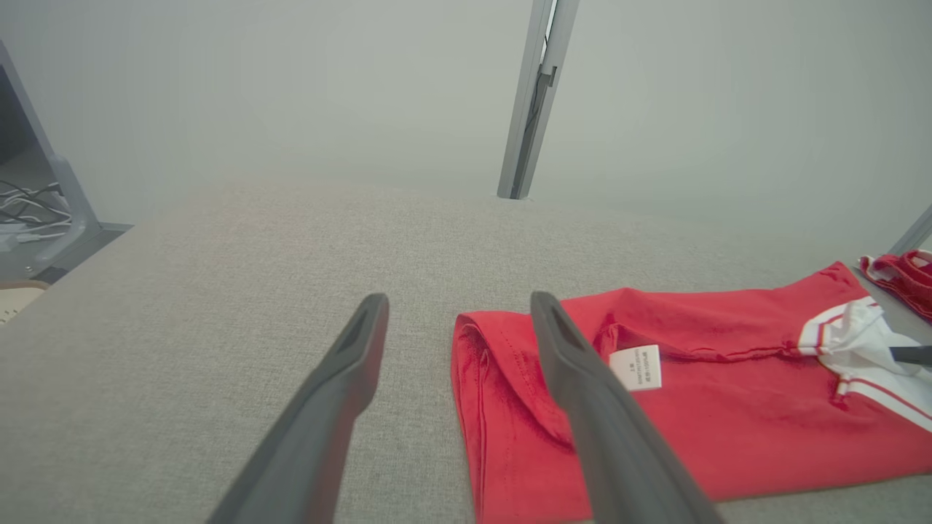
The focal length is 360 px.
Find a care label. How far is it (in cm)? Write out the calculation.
Pixel: (636, 361)
Edge pixels: (632, 348), (637, 390)
Size in the image = sqrt((637 - 632)^2 + (390 - 348)^2) = 42 px
Actual size: about 2.4 cm
Depth = focal length * actual size / size in the image = 360 * 2.4 / 42 = 20.6 cm
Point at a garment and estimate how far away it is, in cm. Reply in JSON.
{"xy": [772, 426], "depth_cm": 21.9}
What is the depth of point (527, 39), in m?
0.605
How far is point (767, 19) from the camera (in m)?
0.581
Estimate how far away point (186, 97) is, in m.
0.656
